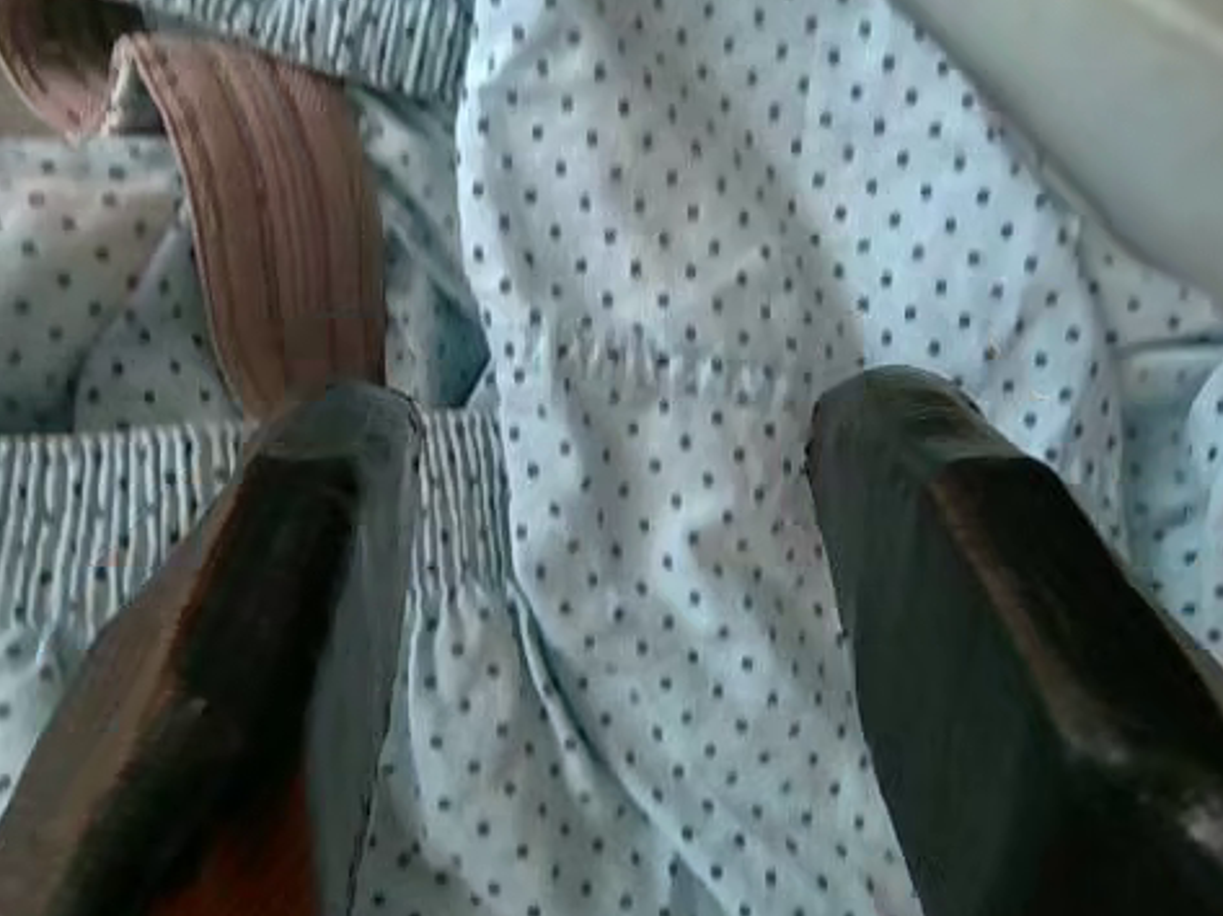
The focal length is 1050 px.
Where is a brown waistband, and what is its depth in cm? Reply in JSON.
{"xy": [280, 244], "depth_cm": 16.4}
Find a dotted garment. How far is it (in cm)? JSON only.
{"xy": [740, 257], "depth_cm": 16.3}
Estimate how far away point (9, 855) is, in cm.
5.7
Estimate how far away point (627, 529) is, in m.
0.160
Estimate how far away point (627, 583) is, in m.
0.159
